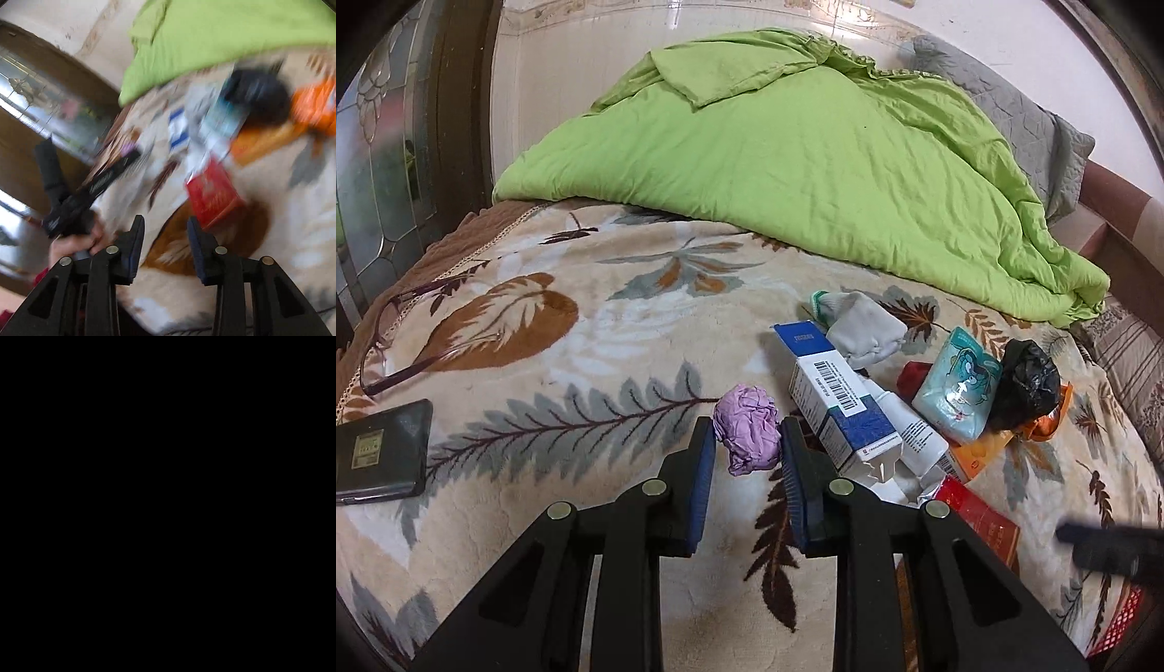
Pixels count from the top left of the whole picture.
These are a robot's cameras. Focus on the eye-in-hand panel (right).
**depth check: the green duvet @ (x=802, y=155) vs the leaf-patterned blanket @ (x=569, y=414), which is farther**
green duvet

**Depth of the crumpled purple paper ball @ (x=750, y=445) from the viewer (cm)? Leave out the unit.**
10.3

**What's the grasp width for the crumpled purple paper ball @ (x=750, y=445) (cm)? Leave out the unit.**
2.4

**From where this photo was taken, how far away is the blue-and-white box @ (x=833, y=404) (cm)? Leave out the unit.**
16.9

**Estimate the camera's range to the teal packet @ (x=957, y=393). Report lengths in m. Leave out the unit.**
0.173

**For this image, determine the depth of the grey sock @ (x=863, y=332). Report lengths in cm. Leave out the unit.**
20.7

